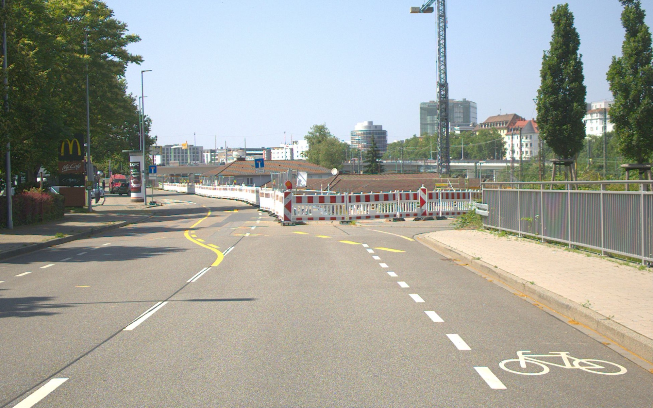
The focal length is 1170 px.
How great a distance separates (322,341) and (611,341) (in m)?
2.80

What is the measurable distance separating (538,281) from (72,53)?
147 ft

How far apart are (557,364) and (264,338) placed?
3089 mm

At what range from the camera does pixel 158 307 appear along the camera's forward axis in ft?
47.8

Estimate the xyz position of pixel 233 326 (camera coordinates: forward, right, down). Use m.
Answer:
(12.52, -0.97, 1.35)

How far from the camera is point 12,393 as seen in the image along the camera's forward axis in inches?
334

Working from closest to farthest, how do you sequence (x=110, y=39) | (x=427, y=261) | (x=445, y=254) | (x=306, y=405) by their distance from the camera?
(x=306, y=405) → (x=427, y=261) → (x=445, y=254) → (x=110, y=39)

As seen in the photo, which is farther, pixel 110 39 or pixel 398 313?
pixel 110 39

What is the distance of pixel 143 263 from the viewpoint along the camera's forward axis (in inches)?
891

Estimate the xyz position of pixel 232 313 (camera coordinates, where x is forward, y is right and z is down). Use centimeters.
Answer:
(1361, -108, 133)

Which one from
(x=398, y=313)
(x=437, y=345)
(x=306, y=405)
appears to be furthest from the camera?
(x=398, y=313)

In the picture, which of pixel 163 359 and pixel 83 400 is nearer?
pixel 83 400

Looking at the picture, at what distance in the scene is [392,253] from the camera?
2448 cm

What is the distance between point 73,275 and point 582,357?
11.9 m

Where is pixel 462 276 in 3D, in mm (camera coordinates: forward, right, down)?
(18760, 2217, 1219)

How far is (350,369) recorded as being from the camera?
9568 mm

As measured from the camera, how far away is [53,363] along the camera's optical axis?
9.92m

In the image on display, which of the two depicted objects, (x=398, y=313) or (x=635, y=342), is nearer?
(x=635, y=342)

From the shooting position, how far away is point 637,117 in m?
24.9

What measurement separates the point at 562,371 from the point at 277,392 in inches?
96.9

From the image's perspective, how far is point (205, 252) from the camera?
25397 millimetres

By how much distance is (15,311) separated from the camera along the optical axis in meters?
14.5

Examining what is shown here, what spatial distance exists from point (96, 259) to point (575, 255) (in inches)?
390
